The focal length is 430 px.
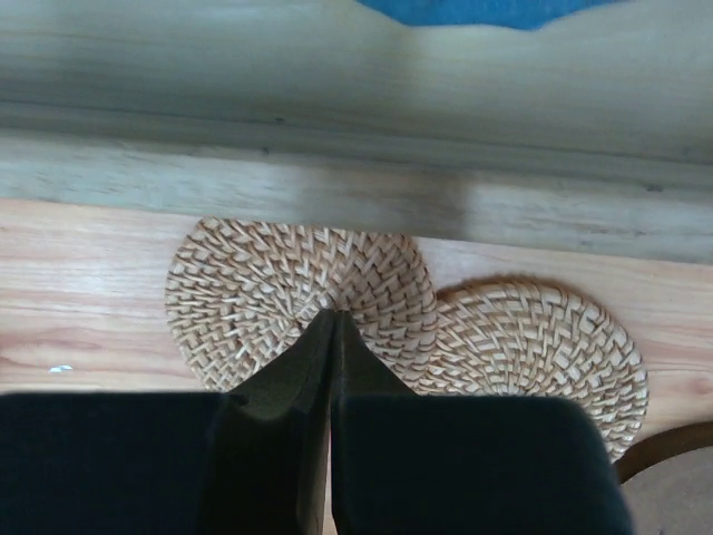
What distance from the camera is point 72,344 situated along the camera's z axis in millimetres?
175

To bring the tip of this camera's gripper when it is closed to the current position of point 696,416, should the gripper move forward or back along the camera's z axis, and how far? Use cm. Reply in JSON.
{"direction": "forward", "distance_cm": 2.3}

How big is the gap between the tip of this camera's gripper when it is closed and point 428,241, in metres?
0.042

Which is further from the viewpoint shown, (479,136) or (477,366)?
(477,366)

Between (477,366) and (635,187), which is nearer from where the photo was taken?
(635,187)

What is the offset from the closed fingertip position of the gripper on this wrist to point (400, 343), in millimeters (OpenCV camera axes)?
(23, 8, 1)

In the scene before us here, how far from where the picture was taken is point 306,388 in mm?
81

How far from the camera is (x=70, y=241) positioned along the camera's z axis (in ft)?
0.516

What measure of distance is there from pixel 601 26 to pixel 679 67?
26 mm

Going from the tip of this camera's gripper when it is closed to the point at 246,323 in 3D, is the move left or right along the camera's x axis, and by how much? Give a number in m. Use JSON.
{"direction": "left", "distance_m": 0.032}

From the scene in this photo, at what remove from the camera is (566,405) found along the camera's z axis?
3.4 cm

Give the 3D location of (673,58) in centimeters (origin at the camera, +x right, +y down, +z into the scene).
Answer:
(8.7, -5.6, 11.7)

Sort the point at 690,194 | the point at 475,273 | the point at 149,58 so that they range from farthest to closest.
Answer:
the point at 475,273 → the point at 149,58 → the point at 690,194

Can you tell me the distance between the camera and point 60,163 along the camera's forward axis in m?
0.092

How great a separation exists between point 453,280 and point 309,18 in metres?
0.094

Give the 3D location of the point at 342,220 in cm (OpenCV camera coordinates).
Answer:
(-0.2, -1.0, 9.4)

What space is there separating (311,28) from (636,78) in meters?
0.093

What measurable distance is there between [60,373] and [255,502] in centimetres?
17.9

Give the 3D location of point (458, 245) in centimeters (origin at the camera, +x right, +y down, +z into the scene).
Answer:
(3.6, -0.6, 14.9)

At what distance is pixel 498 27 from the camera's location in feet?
0.385

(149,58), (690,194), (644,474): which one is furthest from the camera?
(644,474)

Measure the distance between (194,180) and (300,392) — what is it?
5.0 centimetres

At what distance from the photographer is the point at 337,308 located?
15.0cm

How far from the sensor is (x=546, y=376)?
16.2 cm

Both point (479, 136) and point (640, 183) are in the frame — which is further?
point (479, 136)

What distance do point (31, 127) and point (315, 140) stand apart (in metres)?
0.062

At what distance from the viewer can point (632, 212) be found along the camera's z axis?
89mm
